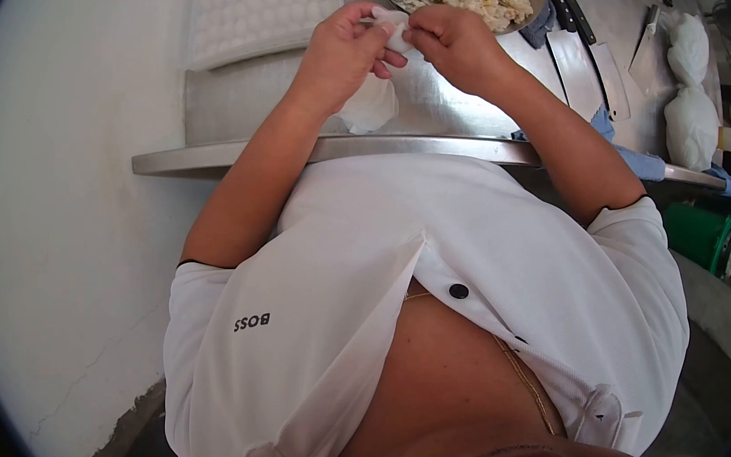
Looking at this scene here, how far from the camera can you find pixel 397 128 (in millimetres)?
421

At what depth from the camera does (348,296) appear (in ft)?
0.532

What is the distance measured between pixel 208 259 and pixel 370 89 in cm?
34.0

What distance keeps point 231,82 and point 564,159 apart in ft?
1.715

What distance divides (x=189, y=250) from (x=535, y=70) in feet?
1.952

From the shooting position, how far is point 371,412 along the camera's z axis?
0.121m

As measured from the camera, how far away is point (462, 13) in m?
0.180

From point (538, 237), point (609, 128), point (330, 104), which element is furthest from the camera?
point (609, 128)

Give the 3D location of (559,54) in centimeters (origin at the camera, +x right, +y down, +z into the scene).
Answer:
(36.3, -31.5, 34.1)

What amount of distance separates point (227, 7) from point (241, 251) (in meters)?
0.436

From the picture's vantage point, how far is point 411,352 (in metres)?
0.141

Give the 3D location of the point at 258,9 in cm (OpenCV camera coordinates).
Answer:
(-18.7, -36.1, 33.0)

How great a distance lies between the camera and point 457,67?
0.684 feet

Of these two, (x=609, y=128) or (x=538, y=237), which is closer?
(x=538, y=237)

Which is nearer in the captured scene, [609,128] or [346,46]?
[346,46]

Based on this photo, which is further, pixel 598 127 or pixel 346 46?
pixel 598 127

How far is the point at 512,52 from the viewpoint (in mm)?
356

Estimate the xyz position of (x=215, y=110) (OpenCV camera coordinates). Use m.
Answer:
(-0.284, -0.213, 0.429)

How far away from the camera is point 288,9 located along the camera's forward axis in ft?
1.089

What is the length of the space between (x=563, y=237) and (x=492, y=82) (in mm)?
149

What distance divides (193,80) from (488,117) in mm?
567

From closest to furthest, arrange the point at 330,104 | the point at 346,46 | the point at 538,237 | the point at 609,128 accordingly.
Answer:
the point at 538,237, the point at 346,46, the point at 330,104, the point at 609,128

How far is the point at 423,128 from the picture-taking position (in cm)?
42.0
